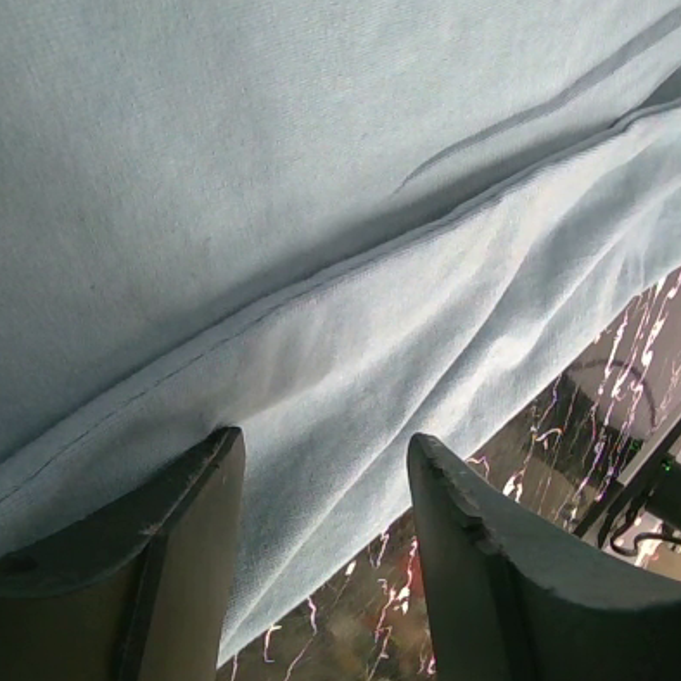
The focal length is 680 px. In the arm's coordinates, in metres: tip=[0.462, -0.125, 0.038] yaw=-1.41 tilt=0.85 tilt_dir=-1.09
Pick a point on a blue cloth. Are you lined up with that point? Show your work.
Blue cloth: pixel (120, 197)
Going straight down, the gripper lands at: (284, 419)
Error right in the image ≈ -0.028 m
Error up in the image ≈ 0.060 m
Image right, in the arm's axes = (cos(yaw), sin(yaw)) = (cos(-1.41), sin(-1.41)) = (0.160, -0.987)
Image up, in the arm's axes = (-sin(yaw), cos(yaw)) = (0.987, 0.160)
Move = error right * image right + error up * image up = -0.028 * (0.160, -0.987) + 0.060 * (0.987, 0.160) = (0.055, 0.037) m
Goal = tip + move = (0.462, -0.125) + (0.055, 0.037) = (0.517, -0.088) m
Distance to move = sqrt(0.055^2 + 0.037^2) = 0.066 m
Lined up (within 0.02 m)? 0.066 >= 0.02, so no
